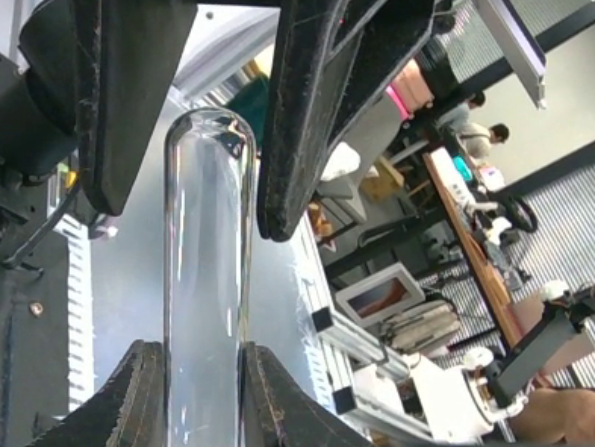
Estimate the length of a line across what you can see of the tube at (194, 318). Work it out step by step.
Actual size ~ 1.9 cm
Endpoints: (163, 318), (245, 319)
Apparent size = sqrt((245 - 163)**2 + (319 - 318)**2) = 82 px
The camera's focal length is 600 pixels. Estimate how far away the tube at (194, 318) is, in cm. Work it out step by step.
Depth = focal length * actual size / apparent size = 600 * 1.9 / 82 = 13.9 cm
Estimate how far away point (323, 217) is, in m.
3.63
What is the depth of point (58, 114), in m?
0.40
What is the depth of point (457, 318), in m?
4.12
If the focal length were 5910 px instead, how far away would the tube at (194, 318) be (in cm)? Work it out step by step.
Depth = focal length * actual size / apparent size = 5910 * 1.9 / 82 = 136.9 cm
